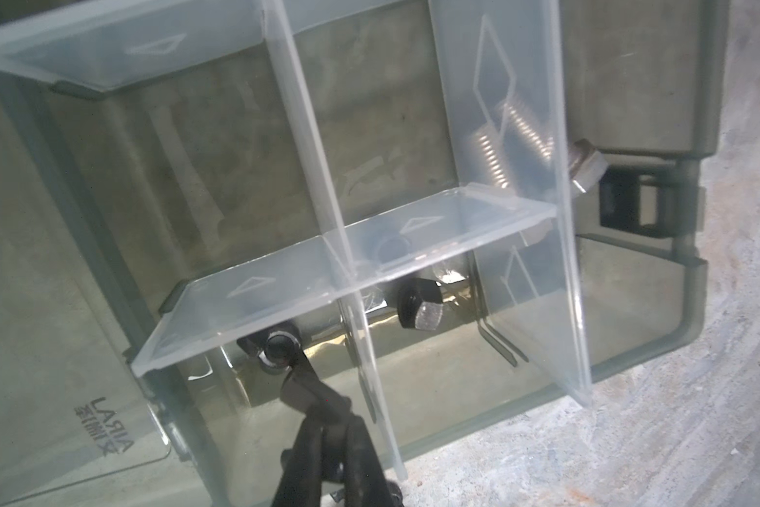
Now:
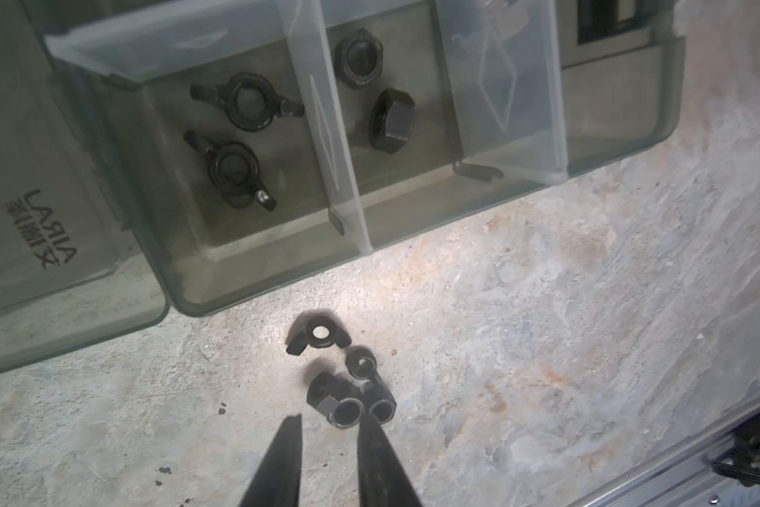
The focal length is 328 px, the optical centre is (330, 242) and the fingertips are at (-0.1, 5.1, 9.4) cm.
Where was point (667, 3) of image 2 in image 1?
[688, 228]
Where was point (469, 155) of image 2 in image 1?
[492, 312]
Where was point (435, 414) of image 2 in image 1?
out of view
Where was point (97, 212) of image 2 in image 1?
[153, 412]
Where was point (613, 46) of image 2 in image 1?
[636, 240]
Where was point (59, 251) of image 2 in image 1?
[119, 443]
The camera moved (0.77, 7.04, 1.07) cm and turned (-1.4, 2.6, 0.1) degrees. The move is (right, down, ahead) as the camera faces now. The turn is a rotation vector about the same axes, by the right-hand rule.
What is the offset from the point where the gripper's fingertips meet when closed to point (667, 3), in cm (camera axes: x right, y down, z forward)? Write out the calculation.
Same point in image 1: (688, 228)
Lens distortion: small
Without the rotation = (688, 228) rotated by (1.4, -2.6, -0.1) degrees = (657, 220)
Disparity in y = 220 − 3 = 217 px
Pixels from centre = 220 − 242 = -22 px
Depth = (focal length × move down − pixels from centre × move ahead) ÷ disparity = (328 × 7.04 − (-22) × 1.07) ÷ 217 = (2309.12 − (-23.54)) ÷ 217 = 2332.66 ÷ 217 = 10.7 cm
Right of the camera ≈ 11.0 cm
Down from the camera ≈ -7.3 cm
From the fingertips = (right, down, depth) − fingertips = (11.0, -7.3, 10.7) − (-0.1, 5.1, 9.4) = (11.1, -12.4, 1.3) cm
Between the fingers? no
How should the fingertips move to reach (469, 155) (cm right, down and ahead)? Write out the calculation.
Same point in image 1: (492, 312)
Lens distortion: small
Without the rotation = (492, 312) rotated by (1.4, -2.6, -0.1) degrees = (473, 302)
Disparity in y = 302 − 155 = 147 px
Pixels from centre = 302 − 242 = 60 px
Depth = (focal length × move down − pixels from centre × move ahead) ÷ disparity = (328 × 7.04 − 60 × 1.07) ÷ 147 = (2309.12 − 64.2) ÷ 147 = 2244.92 ÷ 147 = 15.3 cm
Right of the camera ≈ 6.5 cm
Down from the camera ≈ -3.8 cm
From the fingertips = (right, down, depth) − fingertips = (6.5, -3.8, 15.3) − (-0.1, 5.1, 9.4) = (6.6, -8.9, 5.9) cm
Between the fingers? no
